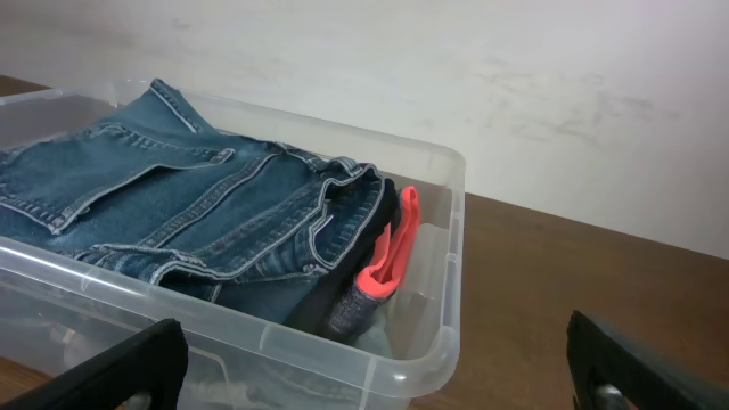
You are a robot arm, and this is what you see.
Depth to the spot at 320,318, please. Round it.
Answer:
0.23 m
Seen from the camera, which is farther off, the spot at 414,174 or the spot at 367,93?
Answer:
the spot at 367,93
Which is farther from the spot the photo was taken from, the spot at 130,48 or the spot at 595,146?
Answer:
the spot at 130,48
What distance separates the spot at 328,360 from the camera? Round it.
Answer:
0.14 m
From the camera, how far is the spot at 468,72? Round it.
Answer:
0.54 m
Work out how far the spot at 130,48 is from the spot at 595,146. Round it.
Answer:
0.82 m
